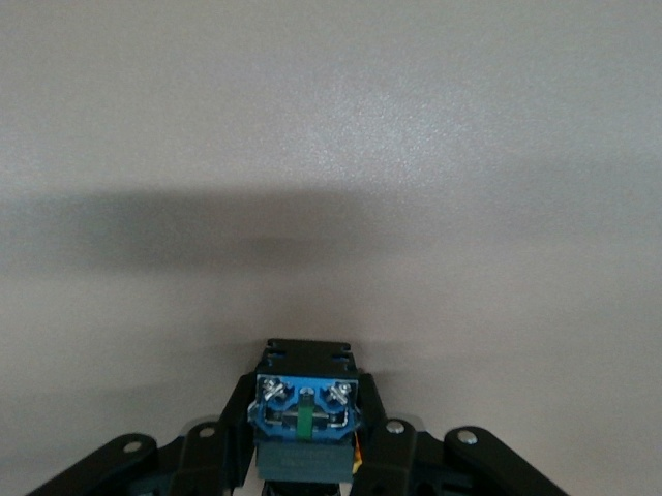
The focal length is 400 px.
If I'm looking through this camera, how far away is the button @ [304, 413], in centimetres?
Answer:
12.9 cm
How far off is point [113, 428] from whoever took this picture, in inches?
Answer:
6.1 in
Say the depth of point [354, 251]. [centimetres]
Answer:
14.9 cm
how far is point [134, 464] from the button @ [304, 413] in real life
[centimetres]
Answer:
5.0 cm
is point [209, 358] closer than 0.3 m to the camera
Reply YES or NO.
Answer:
YES
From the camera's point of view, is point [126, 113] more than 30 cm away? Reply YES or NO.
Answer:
NO
